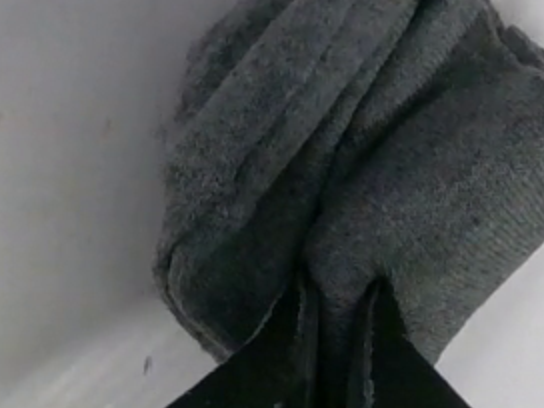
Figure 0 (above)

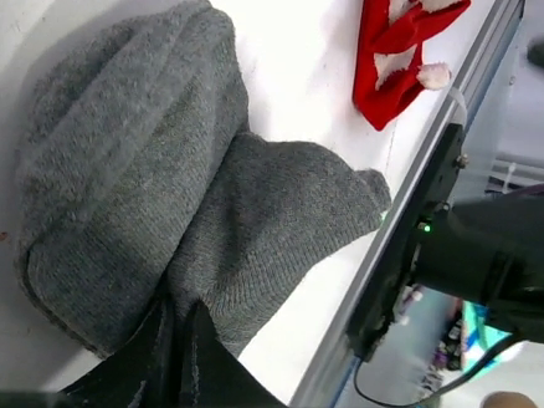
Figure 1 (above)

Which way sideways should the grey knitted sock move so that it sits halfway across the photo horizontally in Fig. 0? Left
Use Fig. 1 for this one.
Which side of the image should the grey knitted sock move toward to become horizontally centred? Right
